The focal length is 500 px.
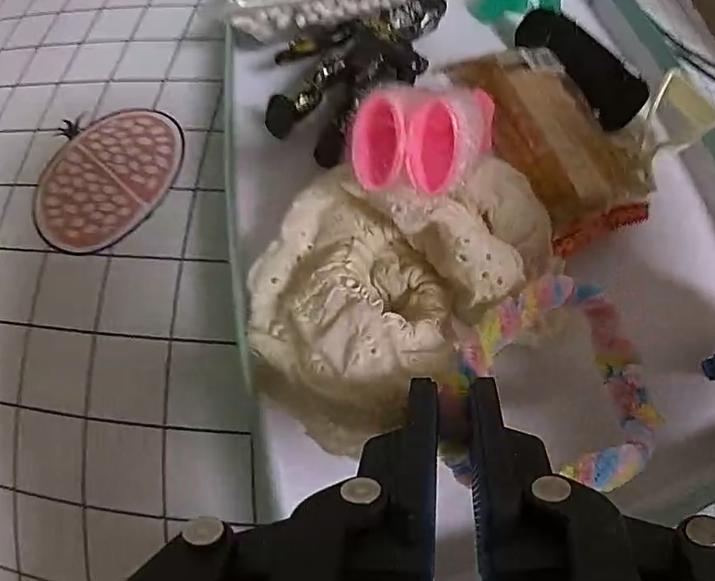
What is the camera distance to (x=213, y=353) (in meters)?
0.163

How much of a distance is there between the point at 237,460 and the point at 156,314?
0.185 feet

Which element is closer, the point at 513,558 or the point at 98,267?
the point at 513,558

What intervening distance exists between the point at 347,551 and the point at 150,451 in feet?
0.333

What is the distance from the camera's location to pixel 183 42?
0.216m

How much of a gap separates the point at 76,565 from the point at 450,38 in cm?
27.9

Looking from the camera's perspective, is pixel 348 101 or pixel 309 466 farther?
pixel 348 101

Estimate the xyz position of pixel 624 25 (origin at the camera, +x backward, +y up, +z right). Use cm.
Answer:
(-24.5, 16.4, 15.8)

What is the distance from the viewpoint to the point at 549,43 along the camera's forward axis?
213mm

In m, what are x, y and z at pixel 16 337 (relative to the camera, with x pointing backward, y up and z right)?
(-0.155, -0.019, -0.128)

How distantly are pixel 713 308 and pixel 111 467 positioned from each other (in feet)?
0.827

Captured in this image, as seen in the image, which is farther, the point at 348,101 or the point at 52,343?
the point at 348,101

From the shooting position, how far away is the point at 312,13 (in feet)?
0.593

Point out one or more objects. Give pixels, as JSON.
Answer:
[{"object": "pastel rainbow scrunchie", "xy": [612, 358]}, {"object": "cream lace scrunchie", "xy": [383, 292]}]

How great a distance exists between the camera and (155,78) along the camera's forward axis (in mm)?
205

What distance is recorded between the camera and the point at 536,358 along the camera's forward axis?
0.563 feet

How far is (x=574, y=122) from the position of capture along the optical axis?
0.183m

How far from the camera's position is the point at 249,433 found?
0.507 feet
